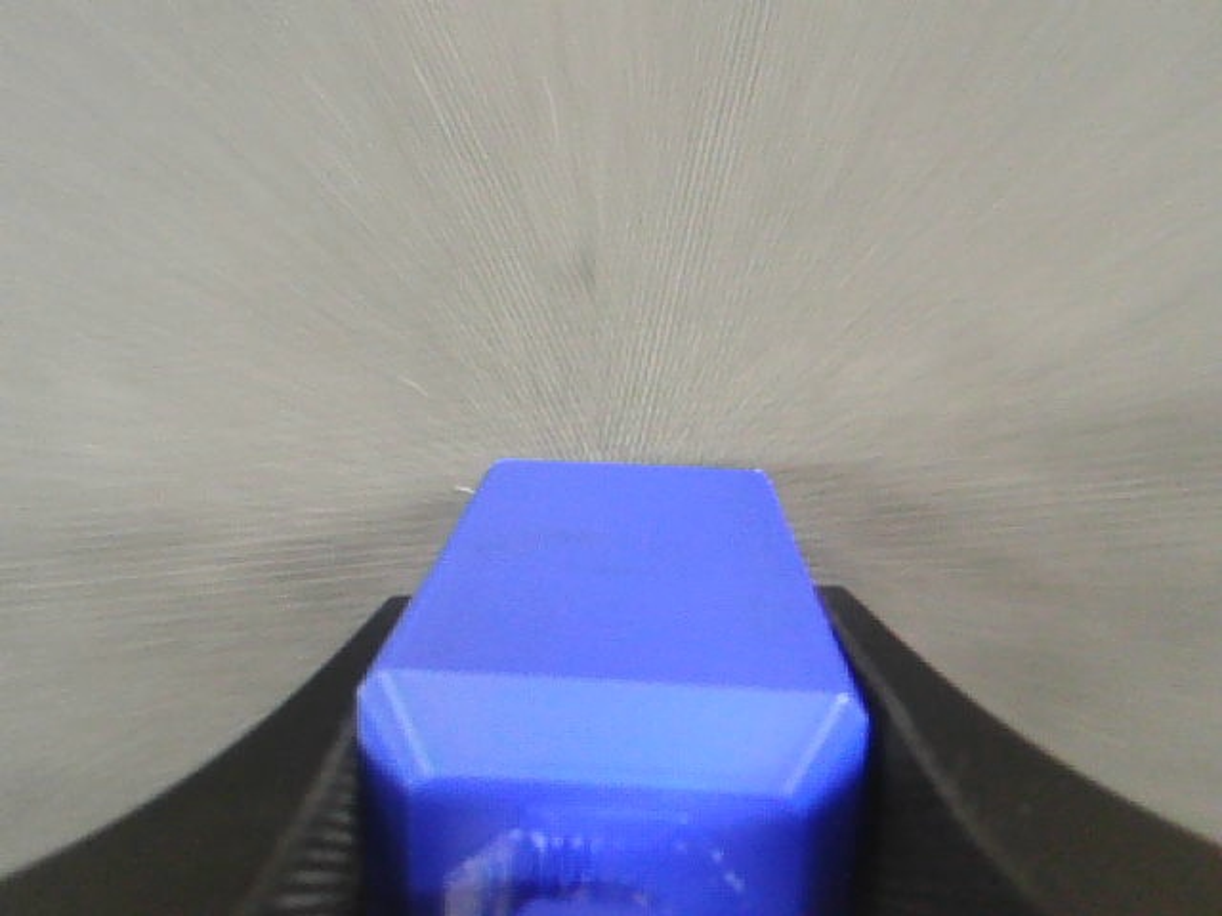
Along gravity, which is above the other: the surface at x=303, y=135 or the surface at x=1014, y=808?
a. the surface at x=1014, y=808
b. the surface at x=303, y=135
a

